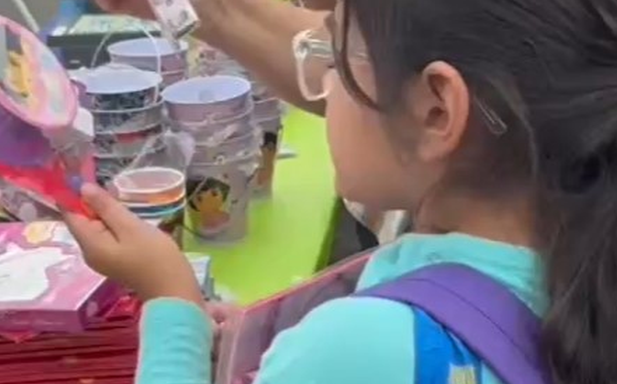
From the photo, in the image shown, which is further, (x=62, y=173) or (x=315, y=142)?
(x=315, y=142)

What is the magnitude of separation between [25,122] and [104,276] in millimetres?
172

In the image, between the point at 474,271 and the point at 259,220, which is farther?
the point at 259,220

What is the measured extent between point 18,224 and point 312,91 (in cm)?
38

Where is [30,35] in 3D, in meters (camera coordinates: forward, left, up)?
(1.52, 0.29, 0.16)

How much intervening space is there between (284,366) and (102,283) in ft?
1.52

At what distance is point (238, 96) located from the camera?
2.07 metres

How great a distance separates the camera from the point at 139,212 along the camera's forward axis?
5.86 feet

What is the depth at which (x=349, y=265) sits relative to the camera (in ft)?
4.39

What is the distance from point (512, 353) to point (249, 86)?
1.14 m

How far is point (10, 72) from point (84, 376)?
0.33 meters

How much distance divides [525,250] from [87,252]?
17.2 inches

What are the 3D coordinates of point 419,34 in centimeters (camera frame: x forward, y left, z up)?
(106, -8, 11)

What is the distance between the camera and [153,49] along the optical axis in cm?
225

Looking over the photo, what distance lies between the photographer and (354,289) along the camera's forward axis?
1286 millimetres

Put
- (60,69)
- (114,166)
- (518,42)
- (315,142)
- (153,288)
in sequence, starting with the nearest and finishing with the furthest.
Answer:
1. (518,42)
2. (153,288)
3. (60,69)
4. (114,166)
5. (315,142)

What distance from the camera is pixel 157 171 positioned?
186 cm

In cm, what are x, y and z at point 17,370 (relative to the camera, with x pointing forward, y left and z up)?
(149, 30, -19)

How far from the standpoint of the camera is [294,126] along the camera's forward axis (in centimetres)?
252

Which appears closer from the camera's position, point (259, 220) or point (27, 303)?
point (27, 303)

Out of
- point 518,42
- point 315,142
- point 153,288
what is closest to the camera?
point 518,42

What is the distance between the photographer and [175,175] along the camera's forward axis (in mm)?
1853

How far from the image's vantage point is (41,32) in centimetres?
268
